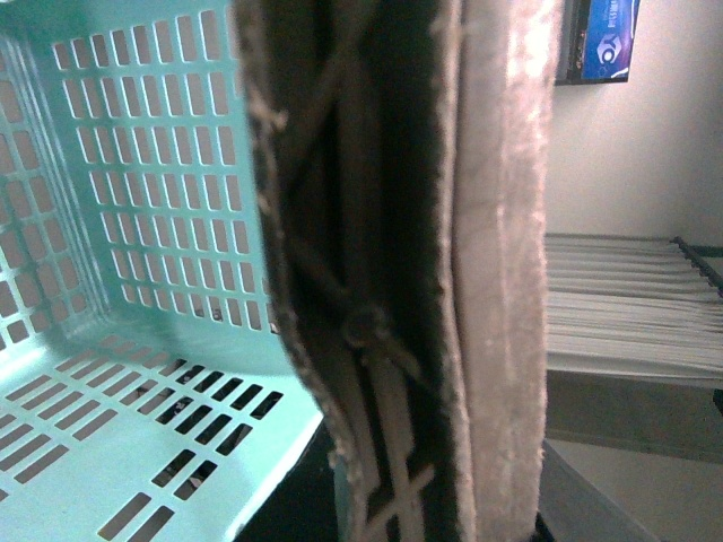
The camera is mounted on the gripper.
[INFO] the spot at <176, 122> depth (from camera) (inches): 10.3
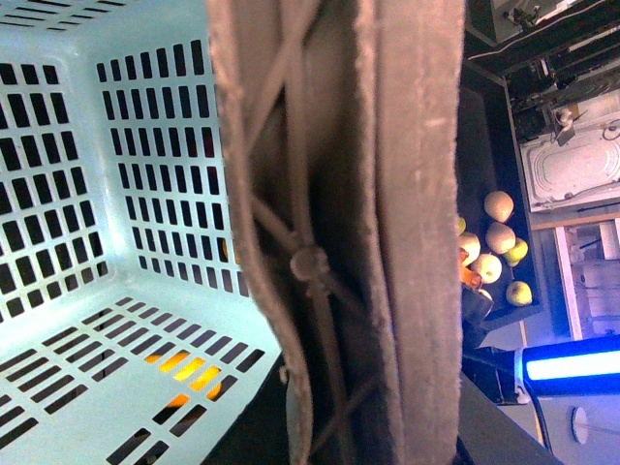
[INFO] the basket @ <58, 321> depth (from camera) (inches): 11.8
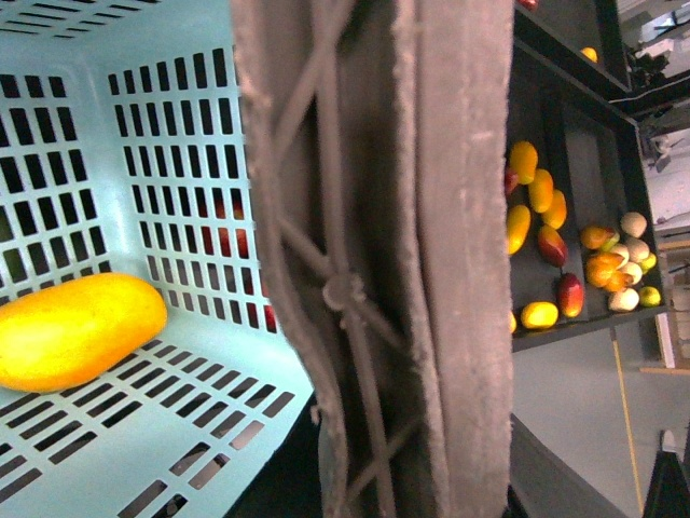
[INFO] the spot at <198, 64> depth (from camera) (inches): 10.2
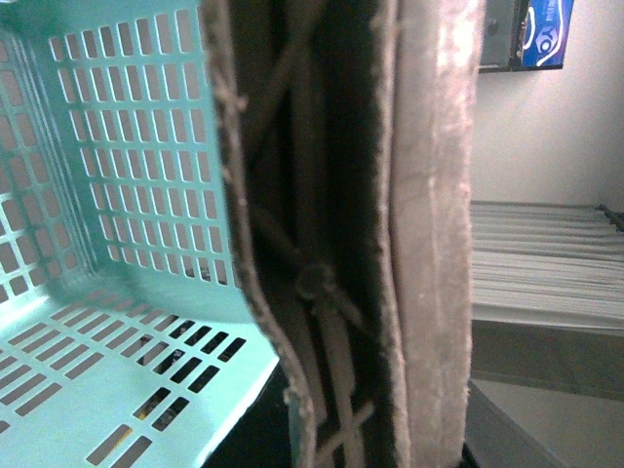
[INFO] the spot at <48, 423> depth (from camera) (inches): 8.6
